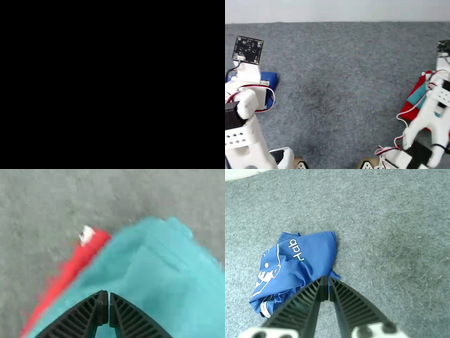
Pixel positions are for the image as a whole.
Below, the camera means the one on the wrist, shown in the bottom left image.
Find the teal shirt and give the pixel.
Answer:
(168, 291)

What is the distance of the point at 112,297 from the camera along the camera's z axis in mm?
128

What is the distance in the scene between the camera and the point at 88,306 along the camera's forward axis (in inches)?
4.71

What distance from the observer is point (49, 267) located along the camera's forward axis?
222 mm

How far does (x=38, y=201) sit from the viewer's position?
23.6 cm

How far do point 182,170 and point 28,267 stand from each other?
0.799 feet

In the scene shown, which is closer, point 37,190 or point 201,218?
point 37,190

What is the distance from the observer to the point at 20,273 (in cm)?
21.3

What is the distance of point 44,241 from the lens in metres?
0.227

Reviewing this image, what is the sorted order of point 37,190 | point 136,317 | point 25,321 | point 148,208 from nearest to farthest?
1. point 136,317
2. point 25,321
3. point 37,190
4. point 148,208

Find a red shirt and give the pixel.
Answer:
[73,267]

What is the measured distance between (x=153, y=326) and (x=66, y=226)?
0.167m

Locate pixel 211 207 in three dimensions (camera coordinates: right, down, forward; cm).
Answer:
(14.3, -6.6, 31.0)

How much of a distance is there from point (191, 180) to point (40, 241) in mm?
225

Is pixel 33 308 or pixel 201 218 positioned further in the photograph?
pixel 201 218

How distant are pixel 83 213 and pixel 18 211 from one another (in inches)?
2.58

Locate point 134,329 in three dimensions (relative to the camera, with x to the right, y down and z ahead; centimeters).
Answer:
(1.0, 3.6, 10.0)

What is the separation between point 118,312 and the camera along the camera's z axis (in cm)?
11.3

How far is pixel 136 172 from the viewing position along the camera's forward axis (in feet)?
0.934
